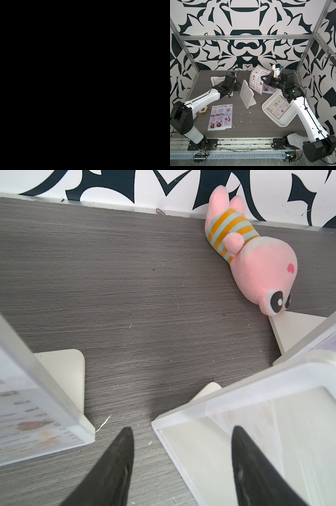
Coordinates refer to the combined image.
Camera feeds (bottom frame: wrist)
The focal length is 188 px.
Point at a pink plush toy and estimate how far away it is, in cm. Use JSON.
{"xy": [254, 257], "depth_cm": 27.6}
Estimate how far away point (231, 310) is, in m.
0.33
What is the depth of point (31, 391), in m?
0.09
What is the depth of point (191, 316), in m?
0.30
